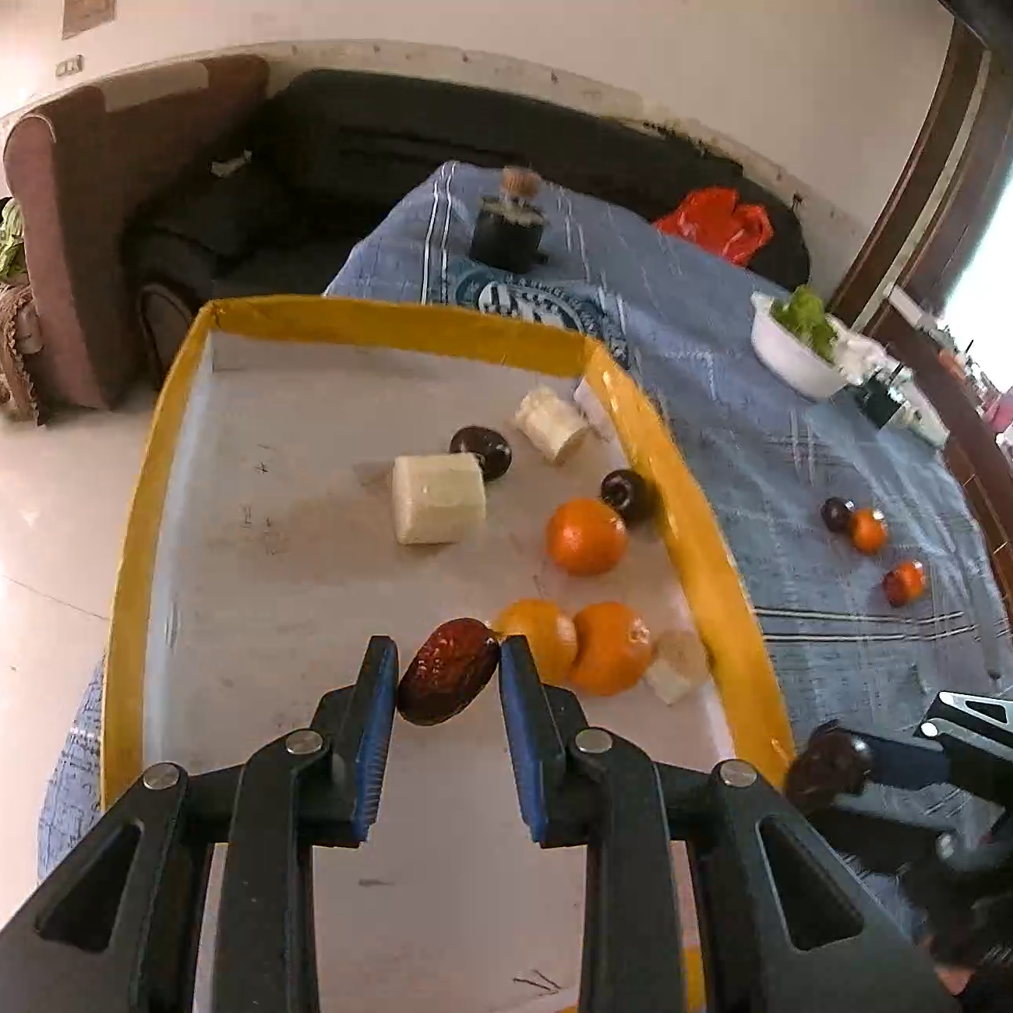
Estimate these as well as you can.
How far off is the red date at (448, 680) from whoever took this picture? Round it. Answer: Approximately 11 centimetres.
Measured side to side, is the red date at (448, 680) larger than 4 centimetres? Answer: No.
Can you measure the red date at (448, 680) to the dark jar at (508, 231)? Round it. Answer: Approximately 37 centimetres.
Tell me: the yellow-rimmed white tray at (296, 468) or the dark jar at (508, 231), which is nearer the camera? Answer: The yellow-rimmed white tray.
Please give distance of the yellow-rimmed white tray at (296, 468) from the plum at (838, 515). Round it. Answer: Approximately 37 centimetres.
What's the range from the camera to the plum at (838, 515)? Round it. Answer: Approximately 28 centimetres.
